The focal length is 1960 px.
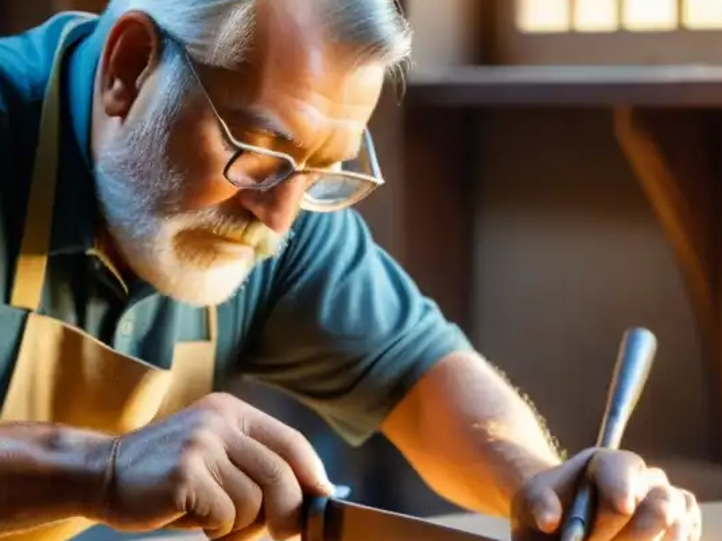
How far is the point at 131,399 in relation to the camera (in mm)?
2638

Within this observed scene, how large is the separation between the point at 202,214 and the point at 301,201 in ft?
0.42

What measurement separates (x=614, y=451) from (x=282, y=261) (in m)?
0.72

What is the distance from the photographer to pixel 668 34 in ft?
11.3

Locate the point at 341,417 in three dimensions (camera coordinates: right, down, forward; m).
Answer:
(-0.03, 0.22, 2.92)

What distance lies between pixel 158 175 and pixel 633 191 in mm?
1312

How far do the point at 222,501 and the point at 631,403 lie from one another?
2.34 feet

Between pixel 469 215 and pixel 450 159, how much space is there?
12cm

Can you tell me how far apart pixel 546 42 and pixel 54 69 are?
1.32m

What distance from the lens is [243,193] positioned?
2.41m

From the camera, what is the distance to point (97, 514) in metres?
2.05

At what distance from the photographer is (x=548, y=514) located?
221 centimetres

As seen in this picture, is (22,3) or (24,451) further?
(22,3)

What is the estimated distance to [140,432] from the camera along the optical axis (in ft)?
6.72

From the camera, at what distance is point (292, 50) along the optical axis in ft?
7.72

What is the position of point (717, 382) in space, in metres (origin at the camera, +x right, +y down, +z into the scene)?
(0.61, 0.19, 3.34)

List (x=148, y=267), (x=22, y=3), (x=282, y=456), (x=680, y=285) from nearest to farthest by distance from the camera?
(x=282, y=456)
(x=148, y=267)
(x=680, y=285)
(x=22, y=3)

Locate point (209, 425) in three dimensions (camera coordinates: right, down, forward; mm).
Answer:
(-154, 158, 1986)

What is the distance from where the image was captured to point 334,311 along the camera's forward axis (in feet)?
9.17

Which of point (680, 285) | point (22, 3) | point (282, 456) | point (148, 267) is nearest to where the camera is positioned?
point (282, 456)

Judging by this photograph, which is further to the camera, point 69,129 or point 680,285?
point 680,285

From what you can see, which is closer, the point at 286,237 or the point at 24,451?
the point at 24,451

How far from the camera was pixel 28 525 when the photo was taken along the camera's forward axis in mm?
2130
